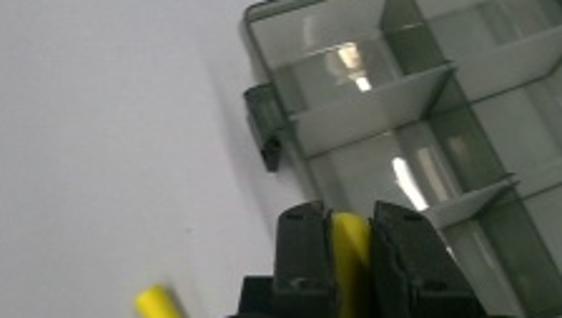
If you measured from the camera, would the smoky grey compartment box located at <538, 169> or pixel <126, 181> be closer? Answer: the smoky grey compartment box located at <538, 169>
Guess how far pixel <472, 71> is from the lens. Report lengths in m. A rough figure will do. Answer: 0.21 m
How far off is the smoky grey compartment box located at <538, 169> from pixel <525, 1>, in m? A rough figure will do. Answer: 0.10 m
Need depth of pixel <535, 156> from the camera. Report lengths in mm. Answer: 233 mm
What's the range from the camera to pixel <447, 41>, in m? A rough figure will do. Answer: 0.26 m
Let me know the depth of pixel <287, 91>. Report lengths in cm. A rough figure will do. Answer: 25 cm
